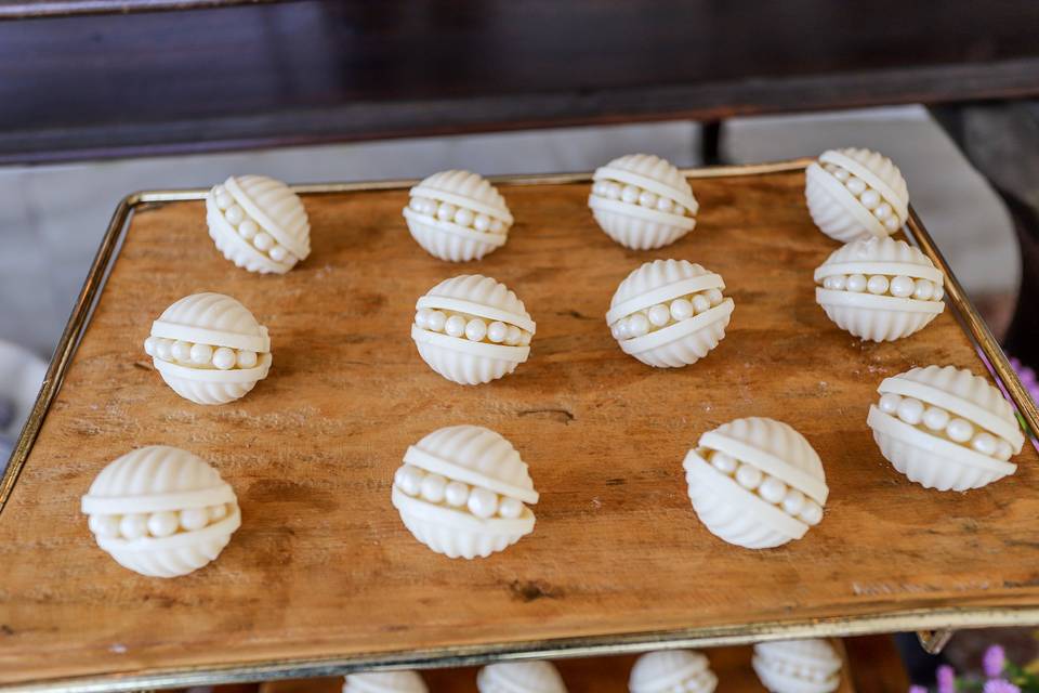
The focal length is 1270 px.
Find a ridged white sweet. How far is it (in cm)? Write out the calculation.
Location: (160, 495)
Endpoints: (96, 476), (227, 541)
Apparent span = √((227 − 96)² + (541 − 476)²) = 146 px
Real span ≈ 3.9 cm
Depth = focal length × real span / apparent span = 1270 × 3.9 / 146 = 33.9 cm
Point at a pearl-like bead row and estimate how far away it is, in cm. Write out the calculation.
Location: (157, 522)
Endpoints: (90, 530), (229, 511)
Apparent span = √((229 − 90)² + (530 − 511)²) = 140 px
Real span ≈ 3.8 cm
Depth = focal length × real span / apparent span = 1270 × 3.8 / 140 = 34.5 cm
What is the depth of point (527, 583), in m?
0.348
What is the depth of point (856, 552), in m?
0.351
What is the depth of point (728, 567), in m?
0.349
